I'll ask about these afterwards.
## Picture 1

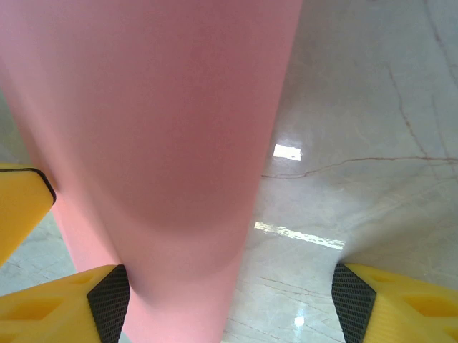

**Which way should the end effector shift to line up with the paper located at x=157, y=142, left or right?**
Left

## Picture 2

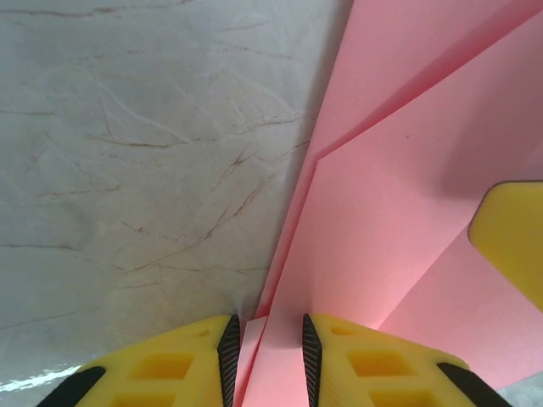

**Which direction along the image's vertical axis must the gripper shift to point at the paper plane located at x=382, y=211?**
Up

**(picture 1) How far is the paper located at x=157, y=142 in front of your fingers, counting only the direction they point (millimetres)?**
8 mm

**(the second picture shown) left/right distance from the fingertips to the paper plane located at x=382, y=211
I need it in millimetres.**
Right: 30 mm

